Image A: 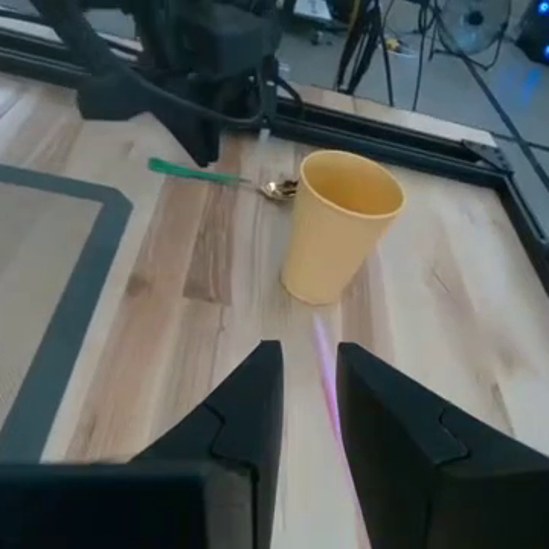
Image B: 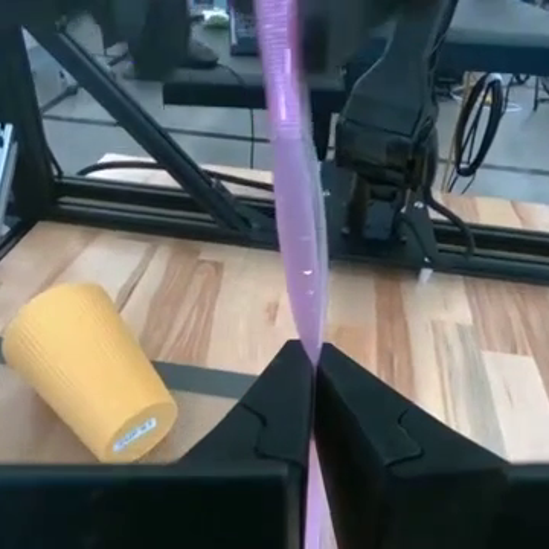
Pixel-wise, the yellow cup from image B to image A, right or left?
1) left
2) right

2) right

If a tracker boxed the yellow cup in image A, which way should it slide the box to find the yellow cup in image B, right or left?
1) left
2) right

1) left

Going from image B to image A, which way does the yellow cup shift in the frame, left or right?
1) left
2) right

2) right

